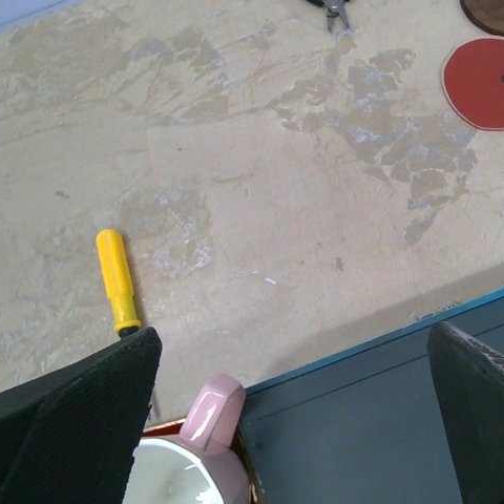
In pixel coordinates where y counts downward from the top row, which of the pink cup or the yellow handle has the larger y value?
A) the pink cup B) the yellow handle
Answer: A) the pink cup
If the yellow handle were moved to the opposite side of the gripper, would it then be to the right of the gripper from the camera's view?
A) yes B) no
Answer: A) yes
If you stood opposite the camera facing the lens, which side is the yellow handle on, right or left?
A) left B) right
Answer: B) right
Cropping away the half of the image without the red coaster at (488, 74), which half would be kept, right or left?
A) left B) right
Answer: B) right
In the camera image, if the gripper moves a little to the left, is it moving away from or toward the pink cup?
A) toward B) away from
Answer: A) toward
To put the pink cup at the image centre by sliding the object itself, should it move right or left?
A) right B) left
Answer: A) right
